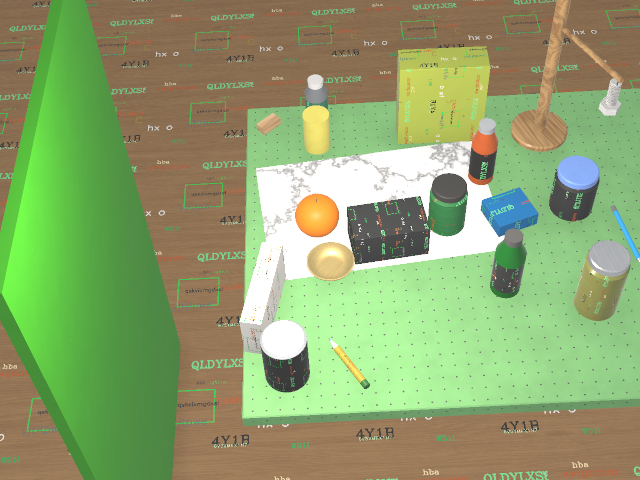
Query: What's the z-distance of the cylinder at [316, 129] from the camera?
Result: 6.1 ft.
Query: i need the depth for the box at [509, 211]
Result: 5.8 ft.
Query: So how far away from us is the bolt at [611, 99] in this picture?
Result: 5.4 ft.
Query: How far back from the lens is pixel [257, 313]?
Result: 5.2 ft.
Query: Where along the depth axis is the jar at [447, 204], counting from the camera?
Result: 5.6 ft.
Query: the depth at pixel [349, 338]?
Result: 5.4 ft.
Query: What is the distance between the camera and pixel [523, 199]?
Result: 5.9 ft.
